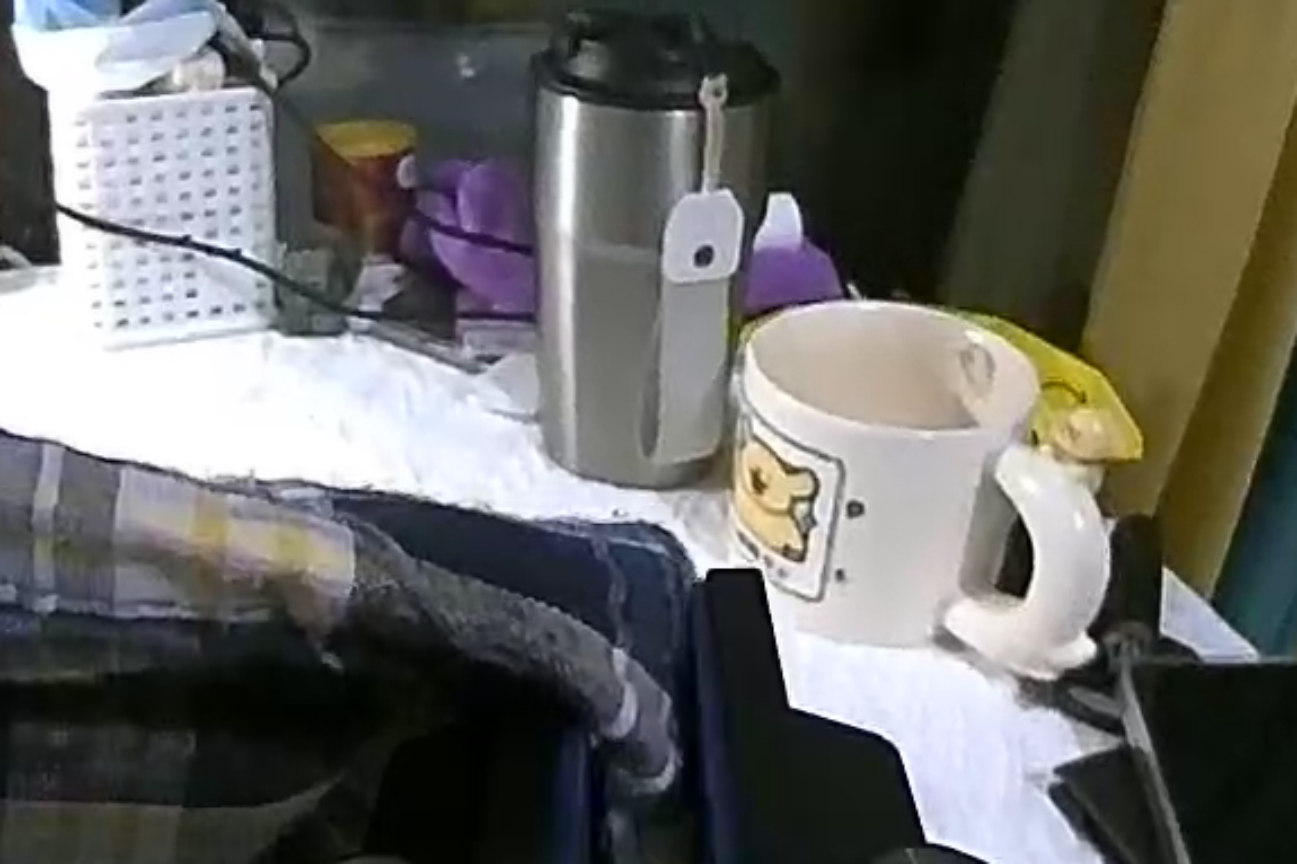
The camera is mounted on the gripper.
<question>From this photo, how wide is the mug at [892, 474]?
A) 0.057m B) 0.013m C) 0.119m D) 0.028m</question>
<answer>C)</answer>
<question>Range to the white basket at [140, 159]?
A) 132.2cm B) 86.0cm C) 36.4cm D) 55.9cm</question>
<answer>D)</answer>
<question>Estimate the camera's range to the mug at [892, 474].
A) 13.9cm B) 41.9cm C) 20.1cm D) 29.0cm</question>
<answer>B)</answer>
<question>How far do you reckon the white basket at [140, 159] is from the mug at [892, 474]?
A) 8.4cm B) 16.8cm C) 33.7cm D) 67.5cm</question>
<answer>C)</answer>
